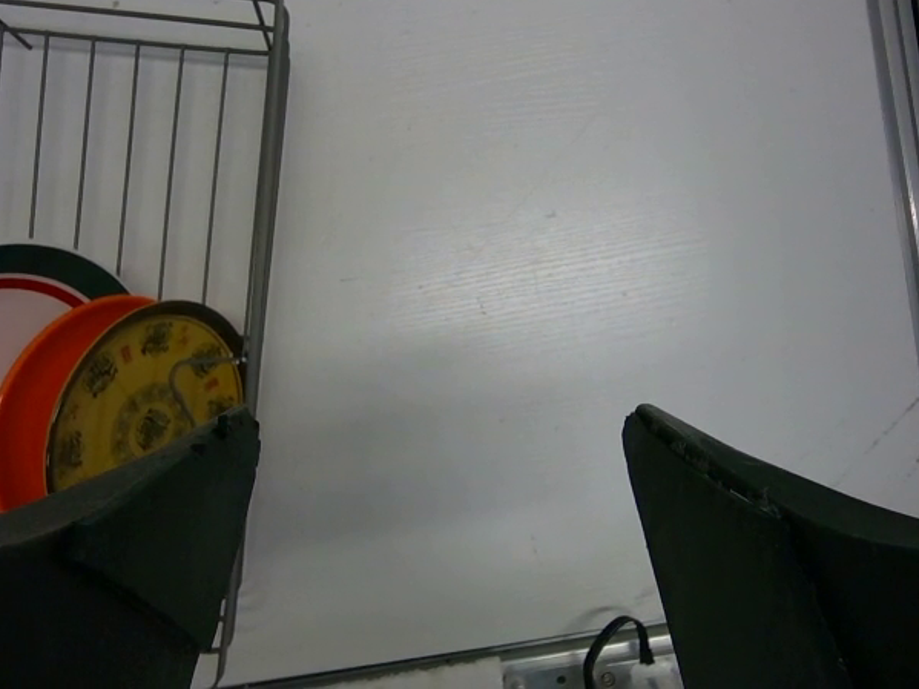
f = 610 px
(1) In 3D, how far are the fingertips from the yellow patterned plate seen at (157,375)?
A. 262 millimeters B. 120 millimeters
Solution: A
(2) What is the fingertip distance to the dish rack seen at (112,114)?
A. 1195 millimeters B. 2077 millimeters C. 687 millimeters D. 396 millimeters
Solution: D
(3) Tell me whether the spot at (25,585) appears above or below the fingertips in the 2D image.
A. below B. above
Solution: A
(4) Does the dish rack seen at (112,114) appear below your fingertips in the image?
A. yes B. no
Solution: B
